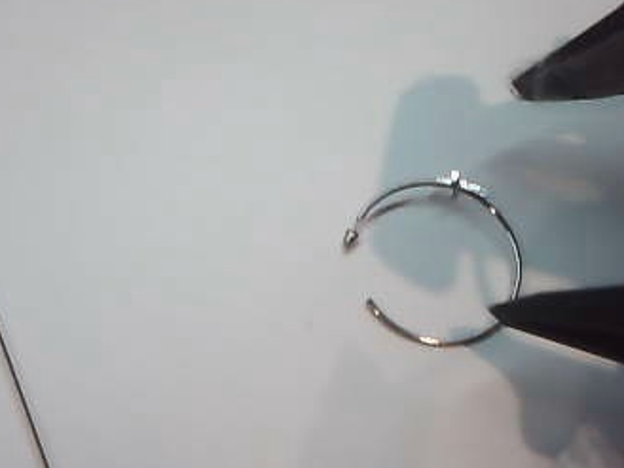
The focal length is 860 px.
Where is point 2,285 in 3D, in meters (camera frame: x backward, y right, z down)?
(-0.254, -0.090, 0.015)

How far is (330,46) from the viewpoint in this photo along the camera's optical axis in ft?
1.003

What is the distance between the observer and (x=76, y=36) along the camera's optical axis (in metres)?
0.296

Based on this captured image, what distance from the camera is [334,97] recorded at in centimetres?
29.6

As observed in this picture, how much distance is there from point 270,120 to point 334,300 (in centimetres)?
6.8

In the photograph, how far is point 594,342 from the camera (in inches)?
8.48

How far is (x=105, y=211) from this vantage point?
0.268 m

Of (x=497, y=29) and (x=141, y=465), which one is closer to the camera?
(x=141, y=465)

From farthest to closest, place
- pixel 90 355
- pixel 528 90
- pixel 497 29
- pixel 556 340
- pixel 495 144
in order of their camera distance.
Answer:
1. pixel 497 29
2. pixel 495 144
3. pixel 528 90
4. pixel 90 355
5. pixel 556 340

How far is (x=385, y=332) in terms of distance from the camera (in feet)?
0.852

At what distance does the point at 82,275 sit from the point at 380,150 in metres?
0.104

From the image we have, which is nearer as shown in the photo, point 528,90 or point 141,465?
point 141,465

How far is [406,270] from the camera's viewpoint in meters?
0.269

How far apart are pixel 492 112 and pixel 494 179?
27mm

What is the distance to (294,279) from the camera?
264mm

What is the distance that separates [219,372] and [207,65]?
10.9 cm

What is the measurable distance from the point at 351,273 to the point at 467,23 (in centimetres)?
11.4

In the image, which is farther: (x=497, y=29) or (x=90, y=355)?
(x=497, y=29)

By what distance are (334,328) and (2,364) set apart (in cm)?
9.4

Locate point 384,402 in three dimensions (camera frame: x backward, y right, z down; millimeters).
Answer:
(-250, 21, 48)

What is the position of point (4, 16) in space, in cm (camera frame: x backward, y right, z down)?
(-29.6, -10.6, -7.5)

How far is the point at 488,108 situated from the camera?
301 millimetres

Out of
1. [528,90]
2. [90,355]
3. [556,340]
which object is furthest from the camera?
[528,90]
